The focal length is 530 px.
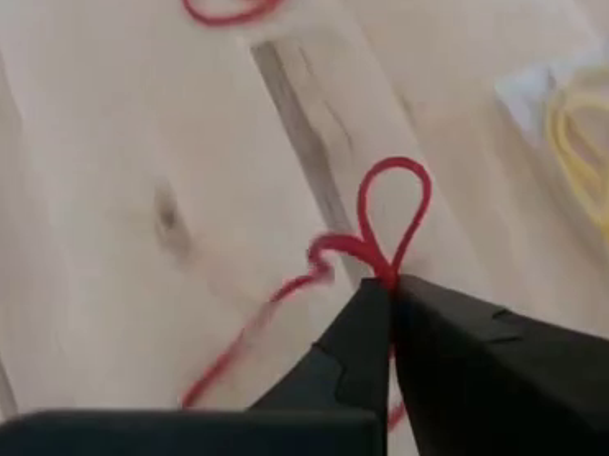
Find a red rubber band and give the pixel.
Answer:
(388,215)

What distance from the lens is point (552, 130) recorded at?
0.194m

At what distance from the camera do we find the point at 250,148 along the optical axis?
197mm

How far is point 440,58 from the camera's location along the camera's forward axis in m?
0.202

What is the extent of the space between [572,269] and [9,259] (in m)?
0.197

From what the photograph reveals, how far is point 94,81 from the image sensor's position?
0.673 ft

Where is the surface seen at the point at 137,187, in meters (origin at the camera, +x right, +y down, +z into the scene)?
(-0.060, -0.015, 0.195)

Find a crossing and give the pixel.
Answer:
(389, 273)

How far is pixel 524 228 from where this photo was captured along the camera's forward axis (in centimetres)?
18.6

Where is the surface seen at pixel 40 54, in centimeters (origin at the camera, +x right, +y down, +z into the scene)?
(-10.2, -6.7, 20.9)

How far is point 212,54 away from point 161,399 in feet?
0.415

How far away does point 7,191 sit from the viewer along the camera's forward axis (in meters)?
0.196

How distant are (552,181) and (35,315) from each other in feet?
0.616

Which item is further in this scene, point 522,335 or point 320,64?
point 320,64

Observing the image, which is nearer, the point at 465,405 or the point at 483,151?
the point at 465,405

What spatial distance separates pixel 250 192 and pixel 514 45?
0.119 meters

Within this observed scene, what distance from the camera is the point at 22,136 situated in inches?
7.91

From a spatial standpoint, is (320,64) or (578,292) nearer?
(578,292)

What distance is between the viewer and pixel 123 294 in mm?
187
